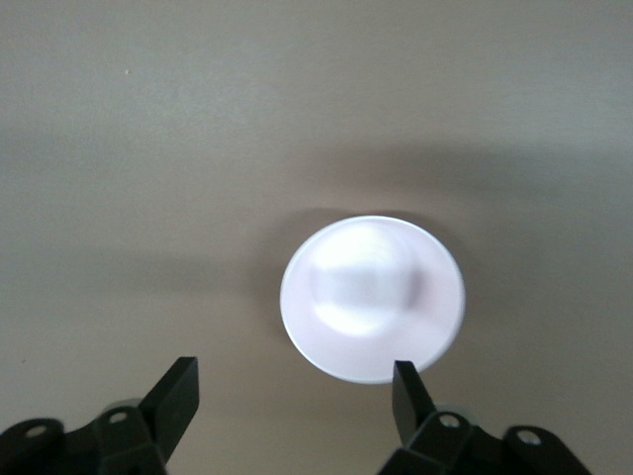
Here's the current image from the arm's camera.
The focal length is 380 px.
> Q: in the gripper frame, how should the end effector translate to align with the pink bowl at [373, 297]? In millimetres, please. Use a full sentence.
The alignment correction needed for the pink bowl at [373, 297] in the tool frame is 51 millimetres to the right and 9 millimetres up.
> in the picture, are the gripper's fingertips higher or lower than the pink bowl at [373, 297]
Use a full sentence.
In the picture, the gripper's fingertips appear lower than the pink bowl at [373, 297].
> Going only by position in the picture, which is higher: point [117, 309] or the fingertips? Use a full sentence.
Point [117, 309] is higher in the picture.
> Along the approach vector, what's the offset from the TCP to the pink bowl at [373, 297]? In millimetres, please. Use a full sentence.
Ignoring sideways offset, the pink bowl at [373, 297] is ahead of the fingertips along the approach axis by 127 millimetres.
